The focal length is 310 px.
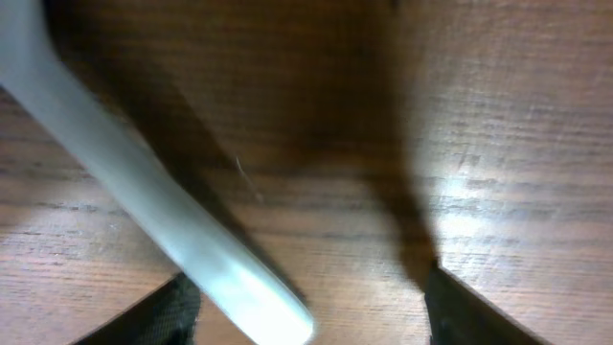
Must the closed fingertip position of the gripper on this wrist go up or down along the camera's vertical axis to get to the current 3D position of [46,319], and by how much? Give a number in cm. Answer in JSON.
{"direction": "down", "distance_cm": 1.9}

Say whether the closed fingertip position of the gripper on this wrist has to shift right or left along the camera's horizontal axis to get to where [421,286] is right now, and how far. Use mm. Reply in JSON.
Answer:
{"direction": "right", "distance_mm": 38}

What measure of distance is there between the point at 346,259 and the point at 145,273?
0.210 feet

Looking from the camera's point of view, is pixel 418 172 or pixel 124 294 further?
pixel 124 294

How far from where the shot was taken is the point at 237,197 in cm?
8.4

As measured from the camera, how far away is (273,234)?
3.53 inches

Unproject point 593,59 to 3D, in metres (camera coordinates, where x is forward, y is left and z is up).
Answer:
(0.065, -0.061, 0.023)

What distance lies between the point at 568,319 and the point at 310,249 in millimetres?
91

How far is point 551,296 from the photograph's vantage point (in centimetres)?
9.8

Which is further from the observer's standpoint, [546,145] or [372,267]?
[372,267]

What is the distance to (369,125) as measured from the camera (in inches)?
2.88

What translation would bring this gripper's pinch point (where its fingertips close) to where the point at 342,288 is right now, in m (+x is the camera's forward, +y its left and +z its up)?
(0.005, -0.013, -0.003)

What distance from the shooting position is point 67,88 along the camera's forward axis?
0.070 meters

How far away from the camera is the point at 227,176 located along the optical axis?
0.081 m

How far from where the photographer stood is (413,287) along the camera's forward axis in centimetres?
9.8

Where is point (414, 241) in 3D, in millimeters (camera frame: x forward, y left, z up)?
(89, -32, -20)

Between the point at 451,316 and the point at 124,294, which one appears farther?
the point at 124,294

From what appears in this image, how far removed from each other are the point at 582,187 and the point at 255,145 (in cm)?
8.5

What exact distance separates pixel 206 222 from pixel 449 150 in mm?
67

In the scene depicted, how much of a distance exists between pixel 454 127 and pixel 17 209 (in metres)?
0.120

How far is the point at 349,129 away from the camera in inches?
2.91

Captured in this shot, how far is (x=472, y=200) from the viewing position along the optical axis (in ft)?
0.270

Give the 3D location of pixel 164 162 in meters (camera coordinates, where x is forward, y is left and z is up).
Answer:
(0.079, 0.036, 0.002)

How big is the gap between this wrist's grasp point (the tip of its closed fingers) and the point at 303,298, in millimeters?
10
